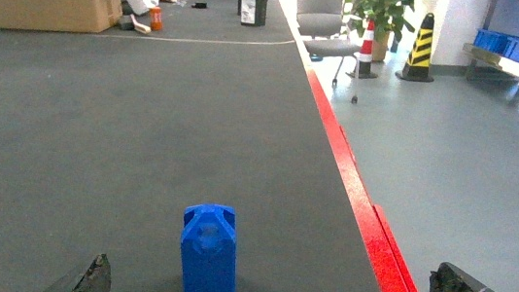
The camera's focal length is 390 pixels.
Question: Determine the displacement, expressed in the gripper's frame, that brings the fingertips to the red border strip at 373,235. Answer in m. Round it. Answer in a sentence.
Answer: Go 0.15 m to the right, 0.21 m down and 0.29 m forward.

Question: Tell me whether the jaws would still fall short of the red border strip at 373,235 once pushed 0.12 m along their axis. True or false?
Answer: True

